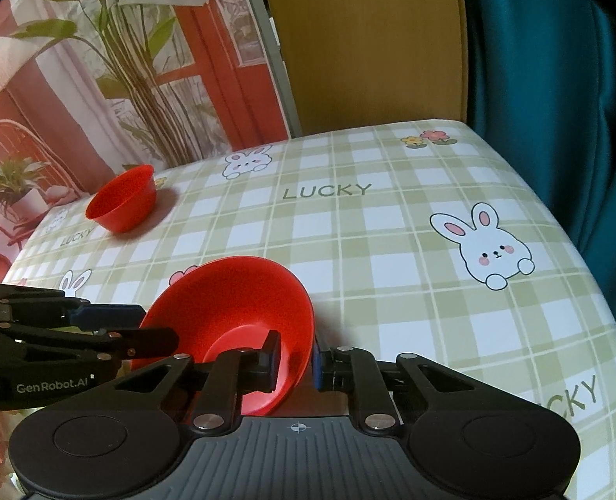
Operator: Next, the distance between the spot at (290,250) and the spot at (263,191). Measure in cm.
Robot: About 11.1cm, straight-line.
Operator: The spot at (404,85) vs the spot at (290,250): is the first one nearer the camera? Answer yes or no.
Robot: no
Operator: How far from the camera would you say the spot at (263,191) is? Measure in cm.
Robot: 33.5cm or so.
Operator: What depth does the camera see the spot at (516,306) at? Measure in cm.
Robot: The depth is 17.5cm.
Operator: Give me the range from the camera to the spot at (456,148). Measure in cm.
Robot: Looks like 33.5cm.
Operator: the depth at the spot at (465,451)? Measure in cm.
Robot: I'd say 4.1cm.
